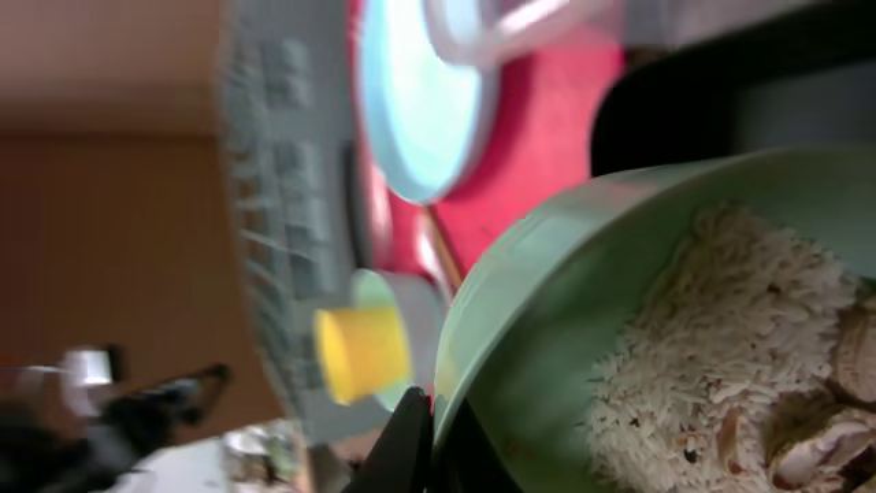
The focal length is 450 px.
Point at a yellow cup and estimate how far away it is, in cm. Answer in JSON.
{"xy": [360, 333], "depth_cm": 32.9}
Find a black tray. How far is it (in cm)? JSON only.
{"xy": [768, 88], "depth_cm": 14.0}
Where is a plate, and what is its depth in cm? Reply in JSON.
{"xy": [427, 97], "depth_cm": 32.6}
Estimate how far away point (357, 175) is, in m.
0.456
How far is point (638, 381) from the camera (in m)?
0.116
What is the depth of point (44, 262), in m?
0.835
